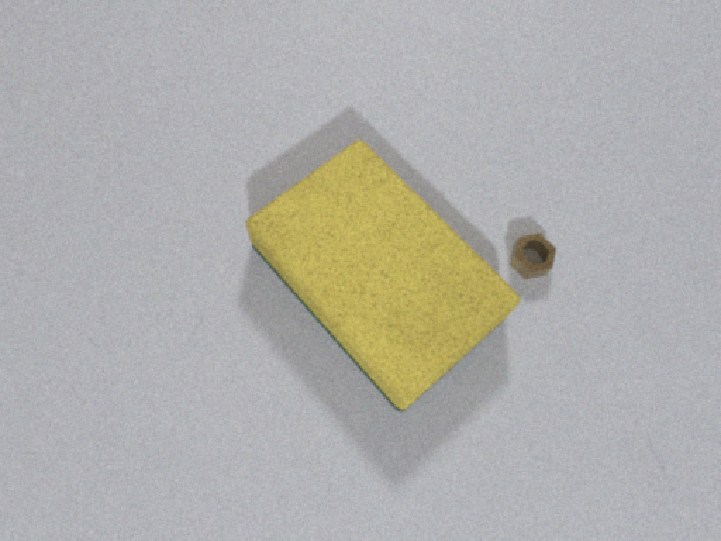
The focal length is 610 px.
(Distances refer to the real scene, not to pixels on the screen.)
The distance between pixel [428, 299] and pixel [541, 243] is 7.3 cm.
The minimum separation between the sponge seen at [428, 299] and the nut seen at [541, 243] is 2.0 cm.
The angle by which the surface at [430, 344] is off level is 0 degrees.
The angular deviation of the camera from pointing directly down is 22 degrees.
